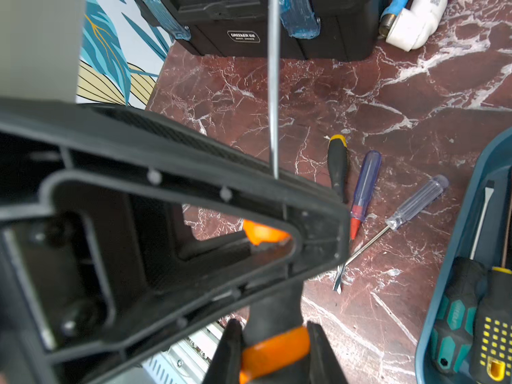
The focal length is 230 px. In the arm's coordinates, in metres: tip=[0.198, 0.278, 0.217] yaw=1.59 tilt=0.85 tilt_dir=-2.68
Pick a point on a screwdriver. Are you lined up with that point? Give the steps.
Screwdriver: at (272, 348)
Where the gripper would land if it went straight down: (356, 296)
Offset right in the picture ~ 0.007 m (measured parallel to the ground, though from here the point appears left of the landing spot)
Offset up in the picture ~ 0.002 m
Picture right, in the arm's axes = (cos(yaw), sin(yaw)) = (cos(1.59), sin(1.59)) = (-0.019, 1.000)
Picture up, in the arm's axes = (-sin(yaw), cos(yaw)) = (-1.000, -0.019)
Move = offset right * picture right + offset up * picture up = 0.007 * (-0.019, 1.000) + 0.002 * (-1.000, -0.019) = (-0.002, 0.007) m
New position = tip + move = (0.198, 0.278) + (-0.002, 0.007) = (0.196, 0.285) m
Distance to move = sqrt((-0.002)**2 + 0.007**2) = 0.007 m
Lined up (within 0.02 m)? 0.007 < 0.02, so yes
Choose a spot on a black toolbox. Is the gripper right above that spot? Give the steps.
Black toolbox: at (330, 36)
Where the gripper would land if it went straight down: (356, 296)
Offset right in the picture ~ 0.003 m
Offset up in the picture ~ 0.295 m
Picture right, in the arm's axes = (cos(yaw), sin(yaw)) = (cos(1.59), sin(1.59)) = (-0.019, 1.000)
Picture up, in the arm's axes = (-sin(yaw), cos(yaw)) = (-1.000, -0.019)
Move = offset right * picture right + offset up * picture up = 0.003 * (-0.019, 1.000) + 0.295 * (-1.000, -0.019) = (-0.295, -0.003) m
New position = tip + move = (0.198, 0.278) + (-0.295, -0.003) = (-0.097, 0.275) m
Distance to move = sqrt((-0.295)**2 + (-0.003)**2) = 0.295 m
Lined up (within 0.02 m)? 0.295 >= 0.02, so no
